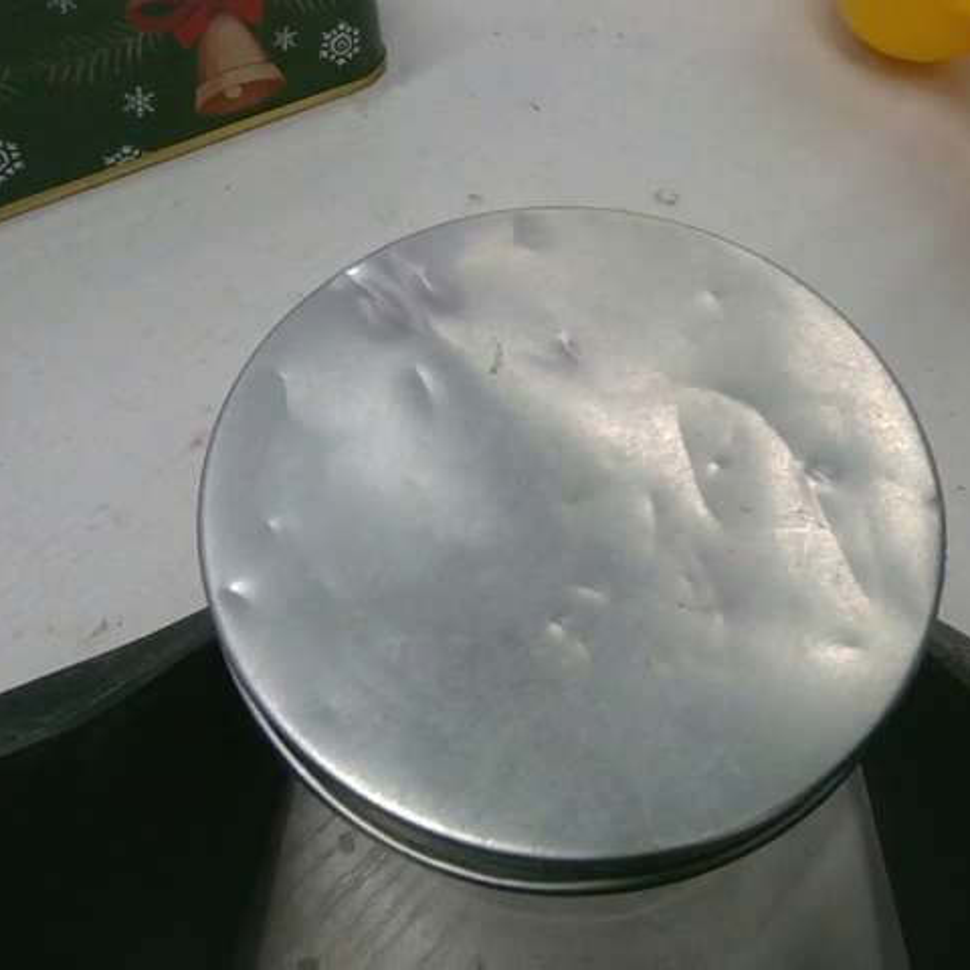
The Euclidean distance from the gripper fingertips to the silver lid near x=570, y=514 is 5.6 centimetres.
